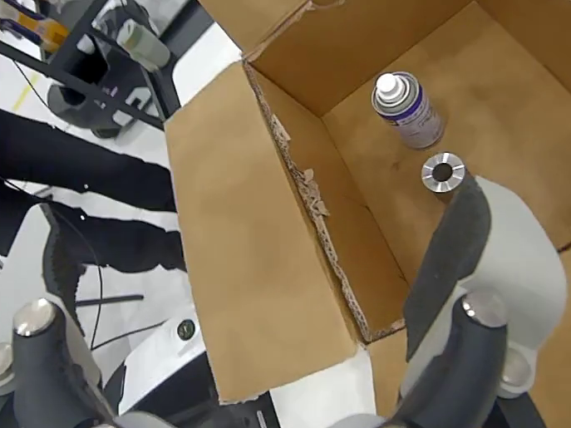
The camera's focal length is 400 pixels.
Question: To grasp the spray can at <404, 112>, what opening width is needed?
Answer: 0.043m or so.

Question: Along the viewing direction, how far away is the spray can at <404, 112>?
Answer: Looks like 0.364m.

